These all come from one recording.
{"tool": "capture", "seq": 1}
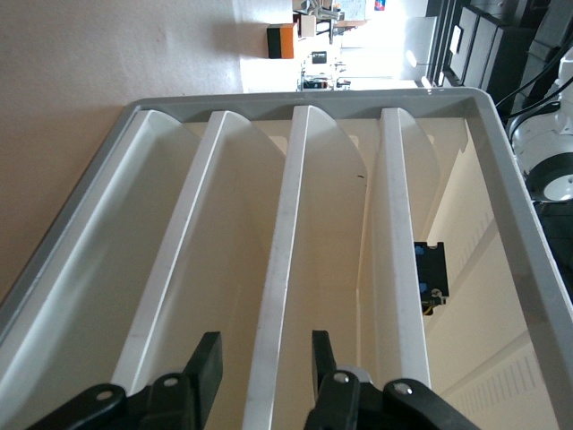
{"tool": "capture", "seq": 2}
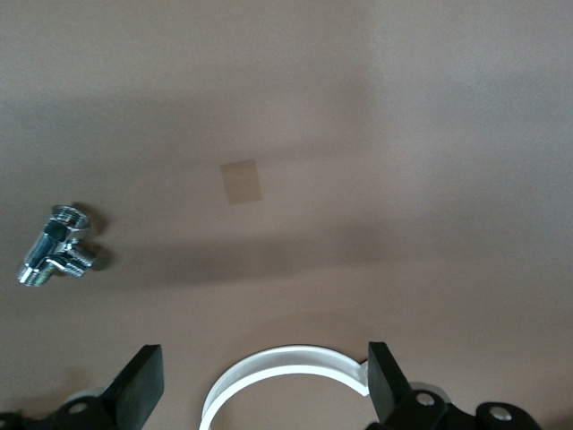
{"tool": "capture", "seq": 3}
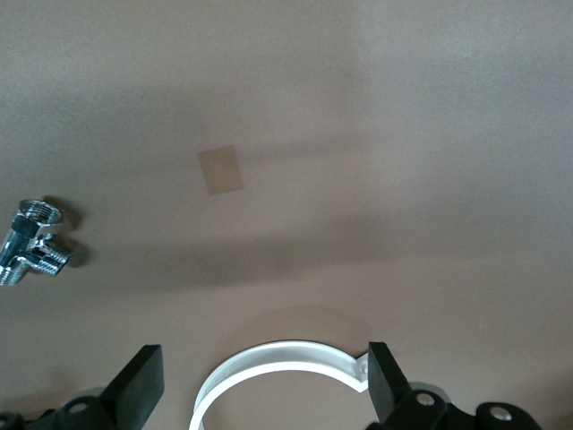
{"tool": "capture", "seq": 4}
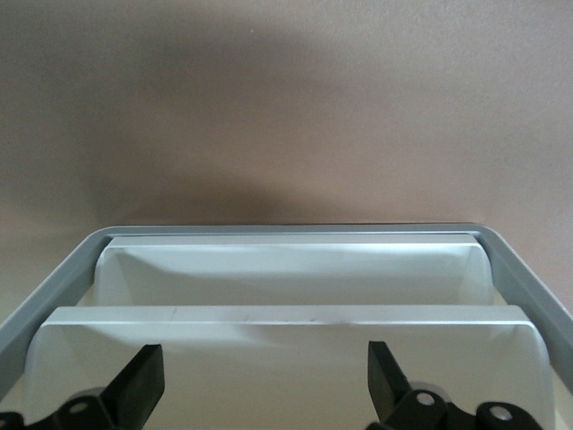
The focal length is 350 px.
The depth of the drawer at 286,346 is eighteen centimetres.
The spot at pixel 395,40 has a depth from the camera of eighteen centimetres.
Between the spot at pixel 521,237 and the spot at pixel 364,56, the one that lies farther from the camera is the spot at pixel 521,237.
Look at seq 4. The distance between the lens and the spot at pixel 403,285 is twenty-four centimetres.
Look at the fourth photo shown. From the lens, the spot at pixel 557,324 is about sixteen centimetres away.
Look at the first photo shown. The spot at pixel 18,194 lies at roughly twenty centimetres from the camera.
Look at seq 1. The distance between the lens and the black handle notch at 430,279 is twenty centimetres.
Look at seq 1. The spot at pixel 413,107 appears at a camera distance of twenty-seven centimetres.
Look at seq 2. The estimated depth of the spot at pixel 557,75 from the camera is twenty-four centimetres.
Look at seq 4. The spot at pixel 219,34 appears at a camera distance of eighteen centimetres.
